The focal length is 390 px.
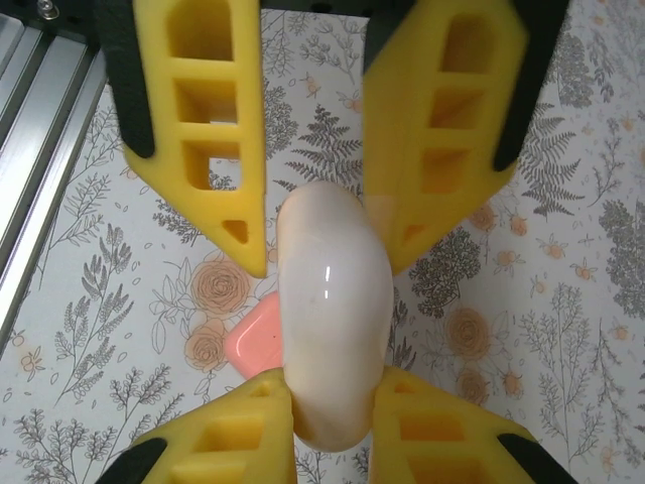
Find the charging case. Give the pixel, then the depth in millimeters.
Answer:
(331, 303), 66 millimeters

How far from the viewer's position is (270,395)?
7.9cm

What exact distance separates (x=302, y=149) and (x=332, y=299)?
0.870 ft

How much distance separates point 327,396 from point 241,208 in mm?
41

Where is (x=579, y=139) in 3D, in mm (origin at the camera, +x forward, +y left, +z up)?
(414, -271, 108)

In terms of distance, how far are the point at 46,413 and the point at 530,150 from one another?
443 millimetres

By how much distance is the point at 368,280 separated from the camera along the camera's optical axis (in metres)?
0.068

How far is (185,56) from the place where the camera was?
0.071 meters

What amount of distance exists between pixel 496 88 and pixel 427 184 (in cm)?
2.3

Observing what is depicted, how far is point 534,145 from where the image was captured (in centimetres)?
39.3

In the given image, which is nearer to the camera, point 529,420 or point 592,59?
point 529,420

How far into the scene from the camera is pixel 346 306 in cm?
6.7

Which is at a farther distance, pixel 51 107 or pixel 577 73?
pixel 577 73

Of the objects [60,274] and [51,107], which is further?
[51,107]

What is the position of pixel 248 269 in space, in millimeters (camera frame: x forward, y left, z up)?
(89, 17, -6)

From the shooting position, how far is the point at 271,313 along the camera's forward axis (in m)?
0.258

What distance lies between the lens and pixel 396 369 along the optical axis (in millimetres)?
88

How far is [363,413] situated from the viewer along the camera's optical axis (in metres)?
0.075
